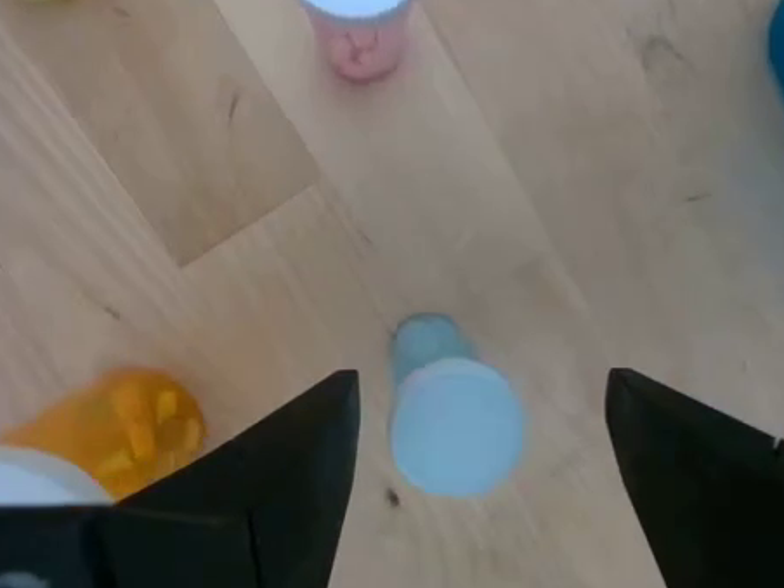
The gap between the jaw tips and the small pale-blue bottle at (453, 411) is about 0.3 in.
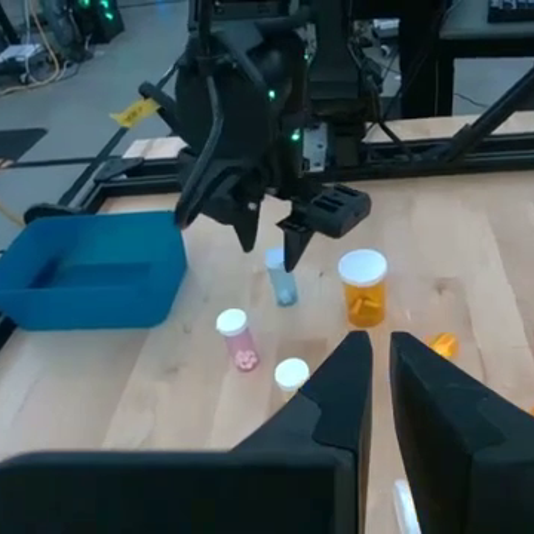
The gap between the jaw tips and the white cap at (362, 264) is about 13.3 in.
